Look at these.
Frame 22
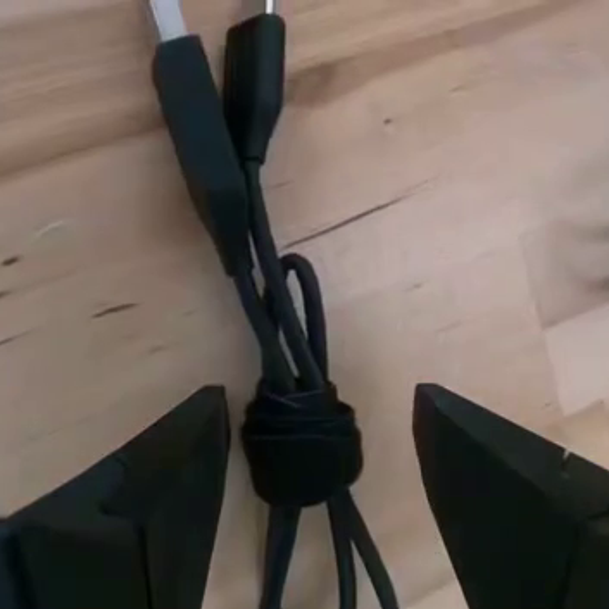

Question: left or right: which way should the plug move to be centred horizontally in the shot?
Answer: right

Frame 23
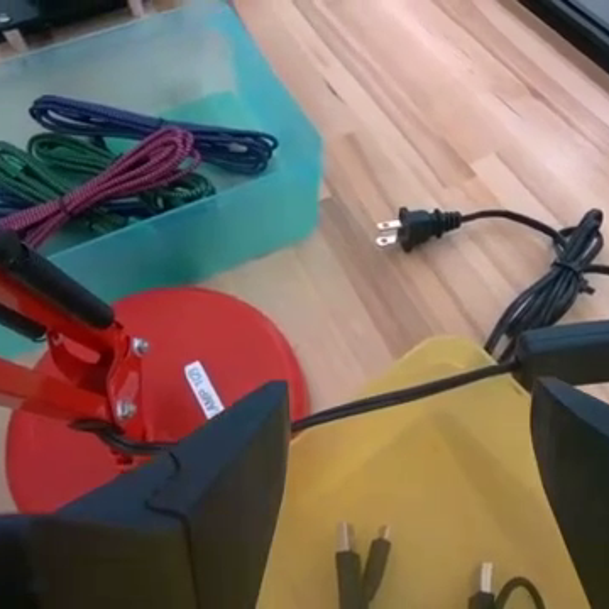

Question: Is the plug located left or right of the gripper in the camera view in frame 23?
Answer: right

